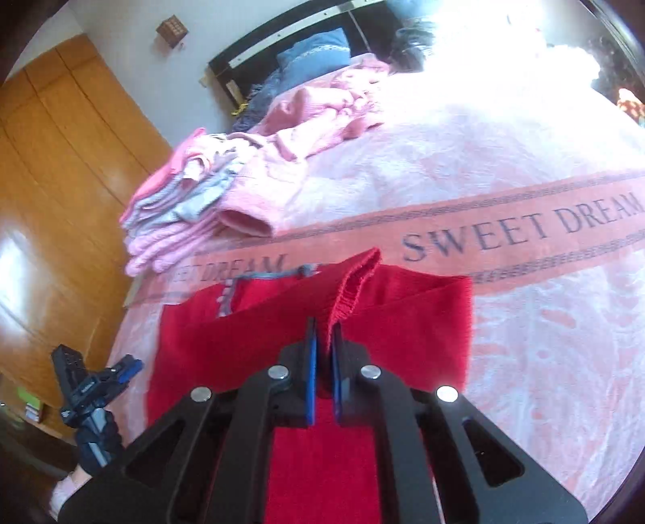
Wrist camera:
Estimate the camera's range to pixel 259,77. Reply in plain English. 1.208 meters or so.
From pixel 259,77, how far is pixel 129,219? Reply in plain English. My estimate is 1.283 meters.
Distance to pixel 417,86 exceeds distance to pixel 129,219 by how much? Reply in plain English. Something like 0.081 meters.
